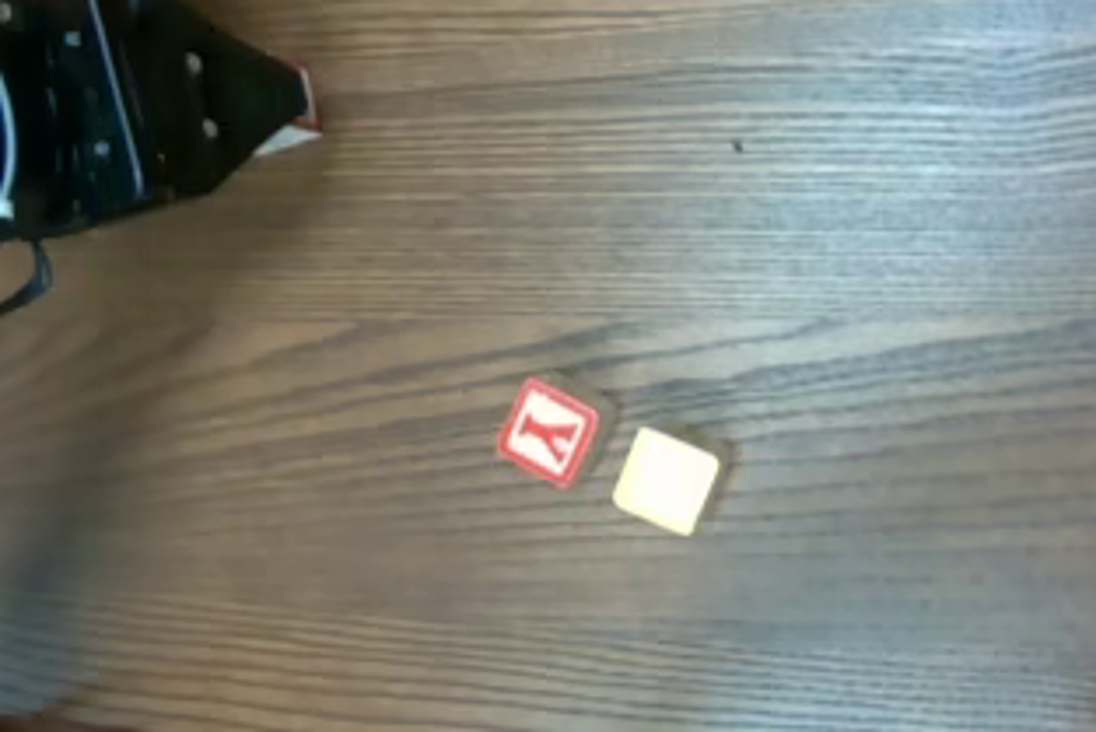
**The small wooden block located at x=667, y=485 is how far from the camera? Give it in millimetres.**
392 mm.

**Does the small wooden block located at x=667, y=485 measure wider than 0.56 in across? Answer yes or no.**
yes

